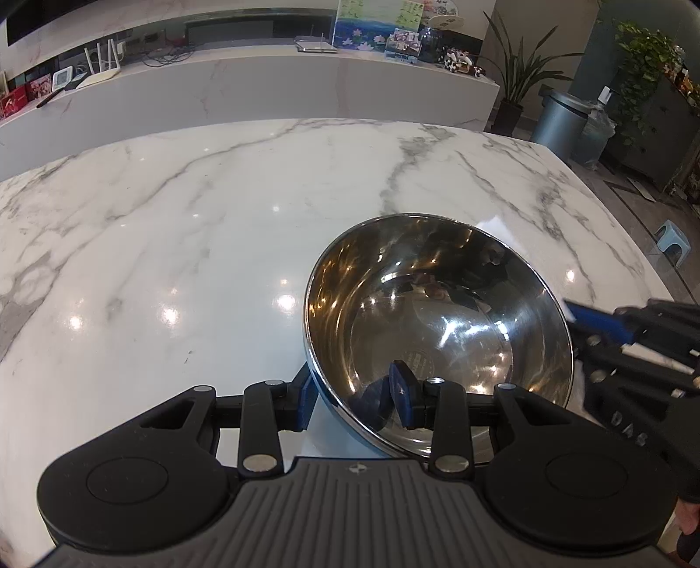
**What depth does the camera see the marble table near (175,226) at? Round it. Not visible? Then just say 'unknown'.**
Approximately 9 inches.

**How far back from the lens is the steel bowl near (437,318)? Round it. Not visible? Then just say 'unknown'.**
Approximately 7 inches.

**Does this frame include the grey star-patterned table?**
No.

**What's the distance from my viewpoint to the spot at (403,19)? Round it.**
Approximately 43 inches.

